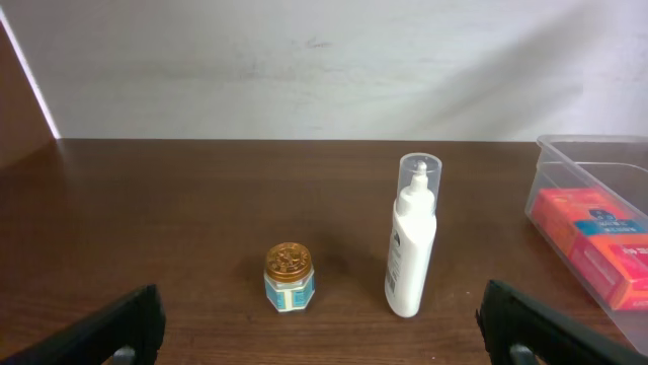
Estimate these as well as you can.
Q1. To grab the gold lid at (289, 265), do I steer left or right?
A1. left

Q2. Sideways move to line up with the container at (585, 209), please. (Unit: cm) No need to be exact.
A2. right: 26 centimeters

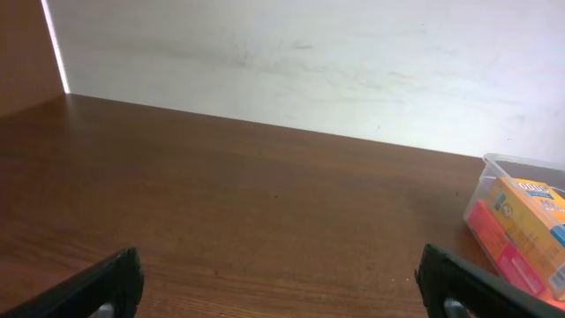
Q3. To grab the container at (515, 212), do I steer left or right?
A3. right

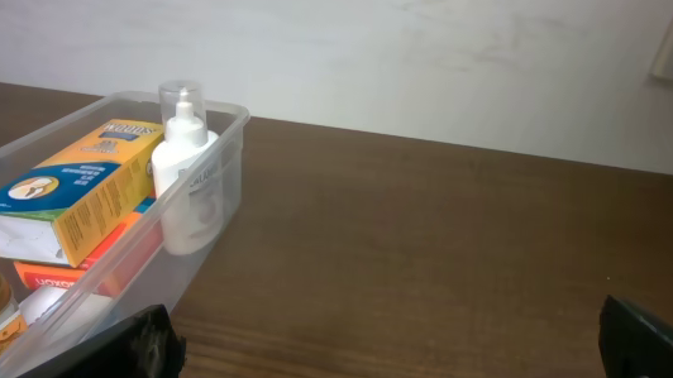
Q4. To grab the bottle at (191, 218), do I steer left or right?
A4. left

